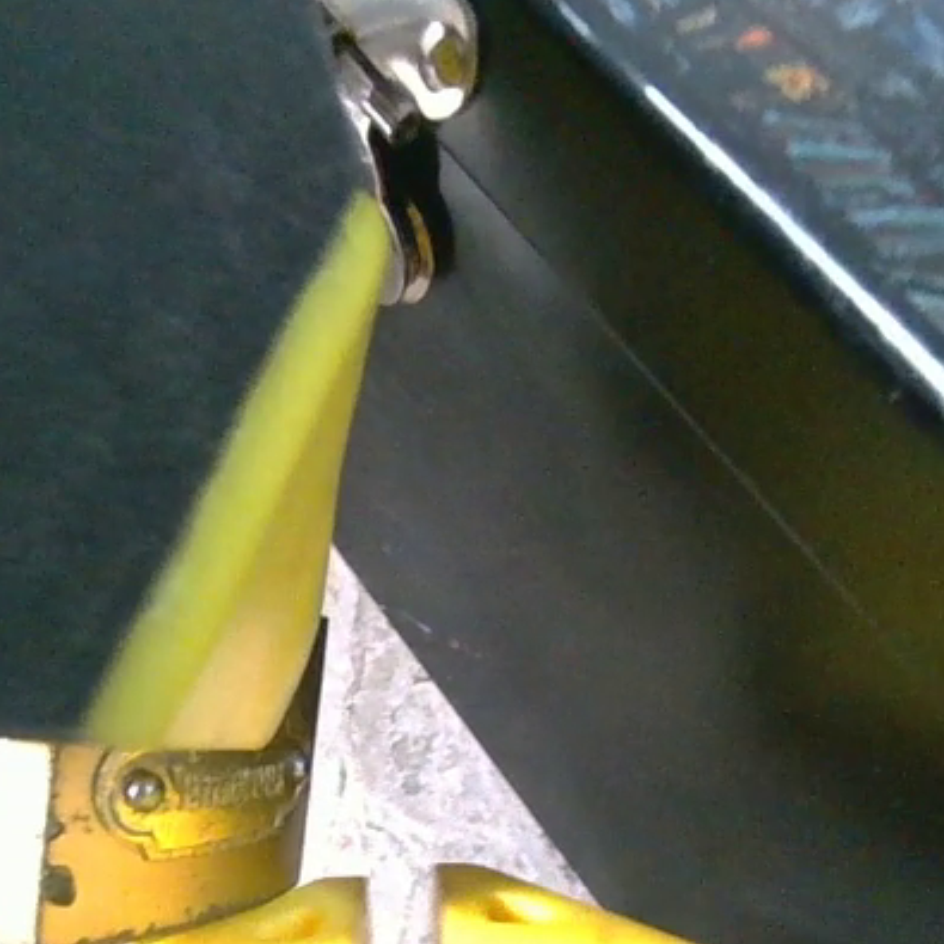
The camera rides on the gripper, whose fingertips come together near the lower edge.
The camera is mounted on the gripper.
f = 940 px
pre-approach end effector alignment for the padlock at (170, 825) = Left 1.8 cm, then up 2.4 cm
